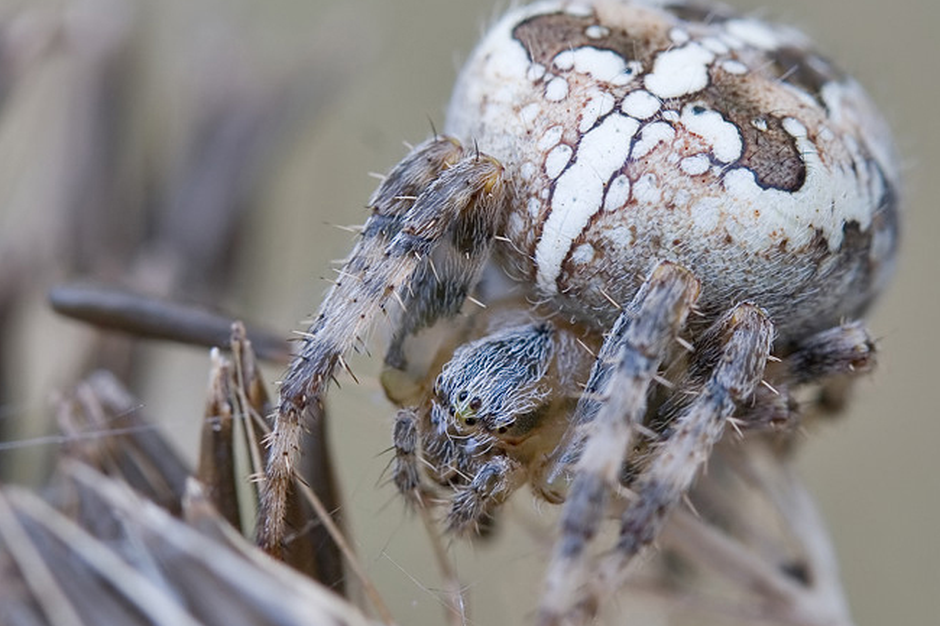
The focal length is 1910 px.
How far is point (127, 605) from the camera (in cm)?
4.0
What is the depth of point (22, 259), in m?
0.053
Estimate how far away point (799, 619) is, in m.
0.046
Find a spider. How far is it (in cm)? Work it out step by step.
Location: (605, 278)
Edges: (275, 550), (796, 35)
Size in pixels = sqrt((796 - 275)^2 + (550 - 35)^2) = 733 px
Actual size: about 1.6 cm
Distance = focal length * actual size / size in pixels = 1910 * 1.6 / 733 = 4.2 cm
